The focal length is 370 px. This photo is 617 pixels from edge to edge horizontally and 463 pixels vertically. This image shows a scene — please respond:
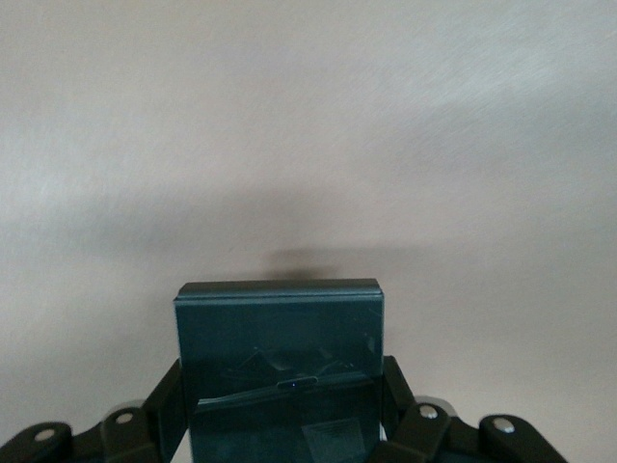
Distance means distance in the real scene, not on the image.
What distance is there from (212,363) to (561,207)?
17.1 centimetres

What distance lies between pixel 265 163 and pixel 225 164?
0.019m

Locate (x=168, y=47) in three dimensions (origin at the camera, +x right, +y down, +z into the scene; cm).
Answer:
(-6.3, -8.2, 16.4)

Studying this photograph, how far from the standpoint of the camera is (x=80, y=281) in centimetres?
18.6

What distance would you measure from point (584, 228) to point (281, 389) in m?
0.161

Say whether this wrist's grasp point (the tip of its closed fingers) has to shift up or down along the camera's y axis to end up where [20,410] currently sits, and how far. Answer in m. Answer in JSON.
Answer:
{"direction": "down", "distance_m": 0.036}

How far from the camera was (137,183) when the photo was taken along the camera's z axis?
176 millimetres

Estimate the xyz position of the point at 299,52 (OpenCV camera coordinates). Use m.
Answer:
(-0.005, -0.080, 0.164)

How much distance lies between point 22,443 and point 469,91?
7.90 inches

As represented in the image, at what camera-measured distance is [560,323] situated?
18.8 cm

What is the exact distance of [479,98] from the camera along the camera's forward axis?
0.167 meters

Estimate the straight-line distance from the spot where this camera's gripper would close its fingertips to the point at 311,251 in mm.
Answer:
55

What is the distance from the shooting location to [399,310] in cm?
18.7

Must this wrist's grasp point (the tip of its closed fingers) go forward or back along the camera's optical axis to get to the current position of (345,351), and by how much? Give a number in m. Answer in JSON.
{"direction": "back", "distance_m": 0.038}

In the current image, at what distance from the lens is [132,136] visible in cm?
17.2

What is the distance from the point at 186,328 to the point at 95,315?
0.095 meters

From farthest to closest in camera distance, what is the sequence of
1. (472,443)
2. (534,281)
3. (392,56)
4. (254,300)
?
(534,281) → (392,56) → (254,300) → (472,443)

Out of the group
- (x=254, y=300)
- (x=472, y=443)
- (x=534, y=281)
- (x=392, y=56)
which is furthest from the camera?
(x=534, y=281)

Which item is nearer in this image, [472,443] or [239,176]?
[472,443]

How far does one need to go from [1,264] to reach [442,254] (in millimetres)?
219

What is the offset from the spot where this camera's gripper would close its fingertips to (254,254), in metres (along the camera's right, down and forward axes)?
(-0.017, -0.049, 0.018)

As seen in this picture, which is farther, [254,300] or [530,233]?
[530,233]

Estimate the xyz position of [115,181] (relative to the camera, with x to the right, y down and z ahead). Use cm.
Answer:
(-9.3, -2.4, 17.6)

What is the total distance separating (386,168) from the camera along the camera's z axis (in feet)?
0.569

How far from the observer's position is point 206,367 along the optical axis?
0.414 feet

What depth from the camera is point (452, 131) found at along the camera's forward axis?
0.558 ft

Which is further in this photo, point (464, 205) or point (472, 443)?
point (464, 205)
